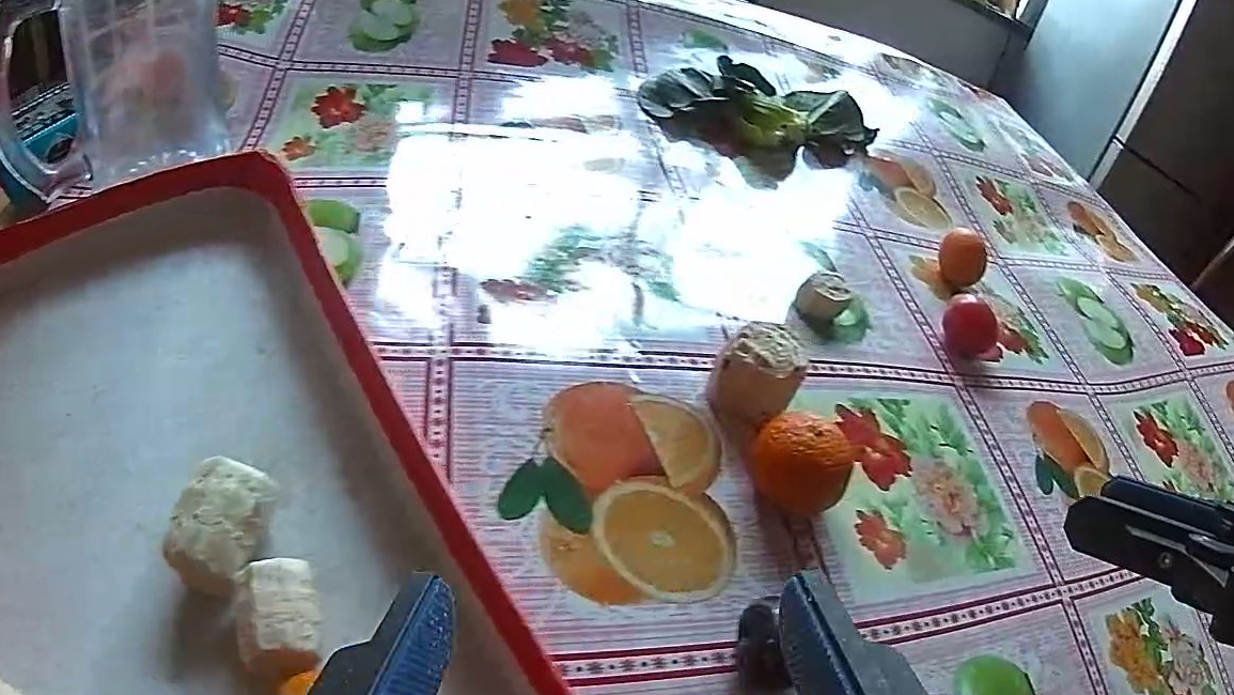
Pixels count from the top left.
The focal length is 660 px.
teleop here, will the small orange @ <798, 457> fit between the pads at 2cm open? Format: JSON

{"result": false}

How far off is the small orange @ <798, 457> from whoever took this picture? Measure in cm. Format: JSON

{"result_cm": 21.0}

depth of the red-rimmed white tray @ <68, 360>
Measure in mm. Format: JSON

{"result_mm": 195}

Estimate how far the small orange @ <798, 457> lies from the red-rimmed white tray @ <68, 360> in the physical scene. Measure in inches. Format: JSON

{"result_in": 11.0}

